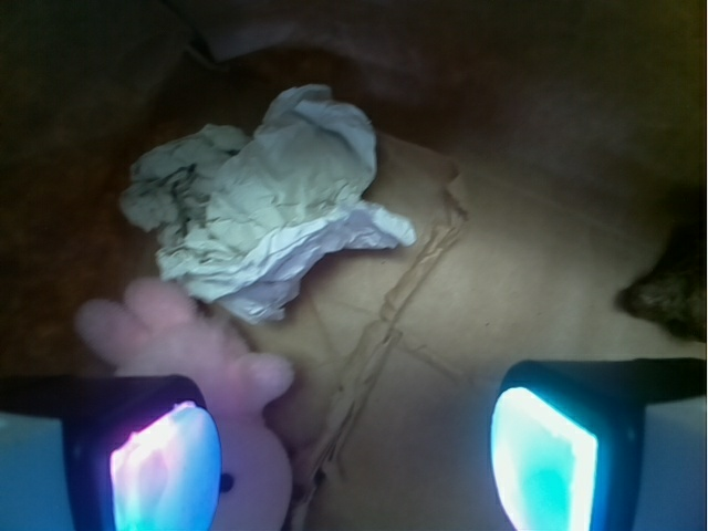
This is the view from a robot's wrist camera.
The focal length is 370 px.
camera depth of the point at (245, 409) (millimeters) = 91
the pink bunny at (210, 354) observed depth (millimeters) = 97
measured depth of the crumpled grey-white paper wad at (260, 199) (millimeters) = 81
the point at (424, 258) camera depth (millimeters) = 108
